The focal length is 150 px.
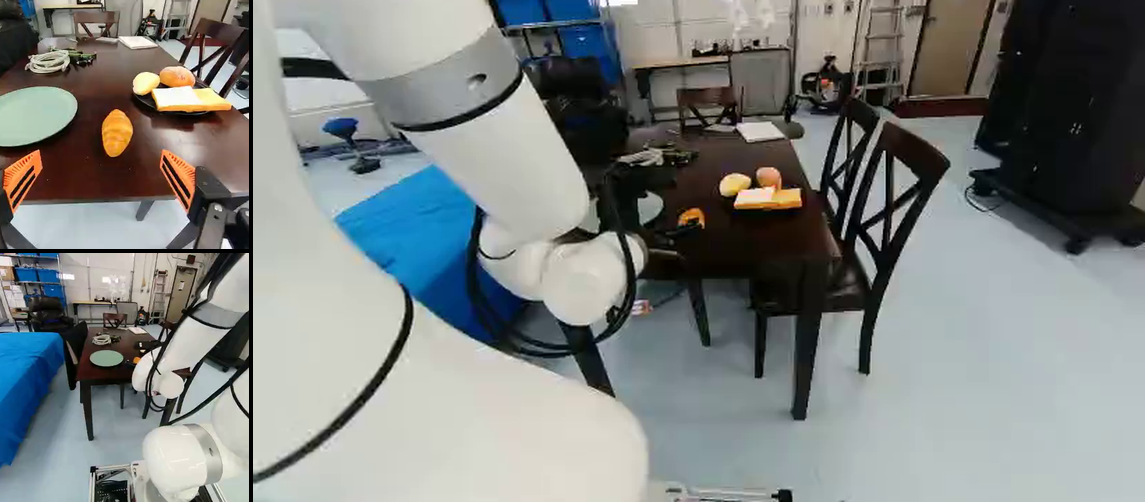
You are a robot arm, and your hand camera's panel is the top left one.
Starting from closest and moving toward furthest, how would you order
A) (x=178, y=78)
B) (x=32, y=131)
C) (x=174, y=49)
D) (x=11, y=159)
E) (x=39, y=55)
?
(x=11, y=159) < (x=32, y=131) < (x=178, y=78) < (x=39, y=55) < (x=174, y=49)

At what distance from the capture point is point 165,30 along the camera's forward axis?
13.322 ft

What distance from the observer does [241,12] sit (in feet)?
15.014

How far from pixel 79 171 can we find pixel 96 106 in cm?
21.6

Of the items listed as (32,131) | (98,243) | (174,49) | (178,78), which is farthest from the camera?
(174,49)

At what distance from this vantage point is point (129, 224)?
84.5 cm

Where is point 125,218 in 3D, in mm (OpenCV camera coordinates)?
(0, 523, 864)

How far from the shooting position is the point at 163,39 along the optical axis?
167.53 inches

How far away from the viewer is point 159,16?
13.159 feet

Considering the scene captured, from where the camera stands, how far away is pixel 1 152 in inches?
10.99

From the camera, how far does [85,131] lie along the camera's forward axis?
35.3 cm

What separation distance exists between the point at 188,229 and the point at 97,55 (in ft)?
2.864

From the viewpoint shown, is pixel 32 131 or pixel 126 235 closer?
pixel 32 131

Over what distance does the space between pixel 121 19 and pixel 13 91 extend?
1.795m

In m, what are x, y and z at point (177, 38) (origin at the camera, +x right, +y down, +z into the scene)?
(1.426, -2.360, 4.401)

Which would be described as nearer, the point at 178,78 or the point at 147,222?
the point at 178,78

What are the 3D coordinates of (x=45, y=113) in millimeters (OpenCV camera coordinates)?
(-212, -28, 383)

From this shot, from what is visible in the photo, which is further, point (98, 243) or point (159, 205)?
point (159, 205)

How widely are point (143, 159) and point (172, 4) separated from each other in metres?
4.775

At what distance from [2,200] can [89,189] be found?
165 millimetres

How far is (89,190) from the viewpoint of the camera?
0.250m

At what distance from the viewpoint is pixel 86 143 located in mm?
326

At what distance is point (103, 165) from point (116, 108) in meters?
0.197
